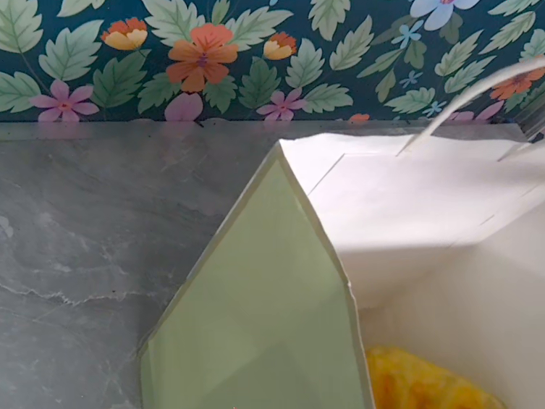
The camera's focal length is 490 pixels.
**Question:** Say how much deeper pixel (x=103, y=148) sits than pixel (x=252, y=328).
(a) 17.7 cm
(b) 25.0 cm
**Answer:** b

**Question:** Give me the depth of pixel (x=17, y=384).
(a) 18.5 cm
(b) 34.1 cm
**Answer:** b

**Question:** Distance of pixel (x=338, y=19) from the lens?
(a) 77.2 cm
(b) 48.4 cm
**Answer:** b

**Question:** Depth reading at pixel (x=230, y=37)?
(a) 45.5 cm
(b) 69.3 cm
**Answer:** a

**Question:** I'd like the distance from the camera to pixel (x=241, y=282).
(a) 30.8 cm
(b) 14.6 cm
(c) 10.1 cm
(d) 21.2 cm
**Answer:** d

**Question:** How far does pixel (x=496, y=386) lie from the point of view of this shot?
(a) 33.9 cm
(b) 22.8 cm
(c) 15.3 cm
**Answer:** a

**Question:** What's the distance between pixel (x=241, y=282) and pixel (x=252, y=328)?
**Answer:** 1.9 cm

